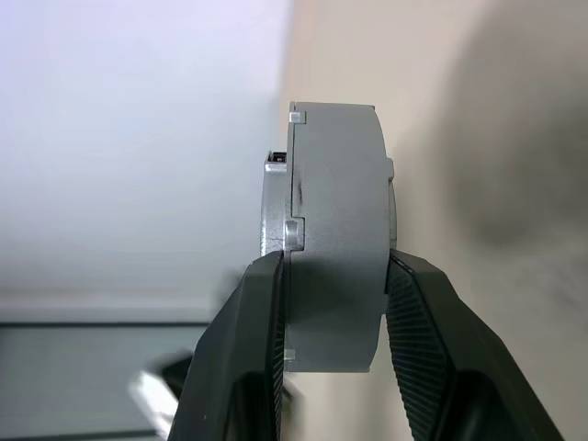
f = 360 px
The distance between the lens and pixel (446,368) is 6 cm.
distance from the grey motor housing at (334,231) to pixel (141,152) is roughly 88 cm
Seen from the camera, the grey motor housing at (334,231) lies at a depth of 9 cm.
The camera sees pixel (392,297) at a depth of 9 cm.
